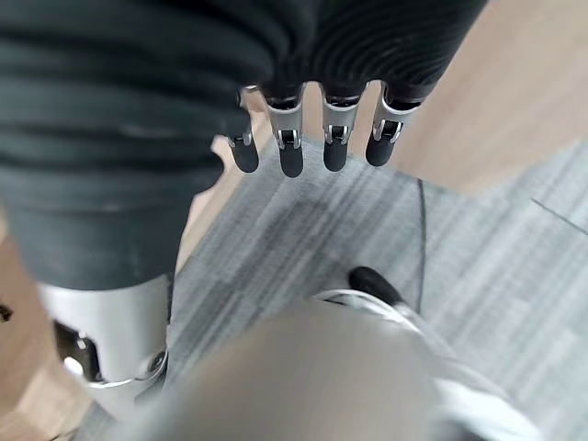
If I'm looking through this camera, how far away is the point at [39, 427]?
605 mm
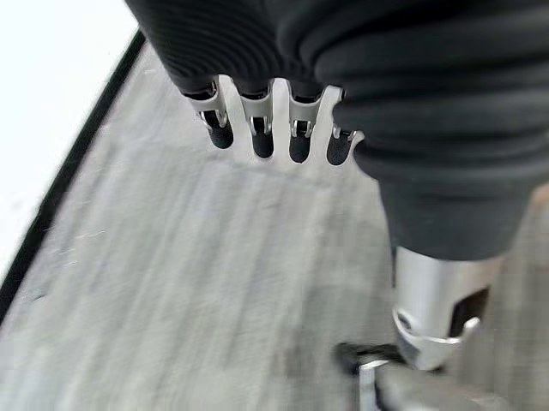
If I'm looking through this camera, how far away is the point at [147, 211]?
694 mm
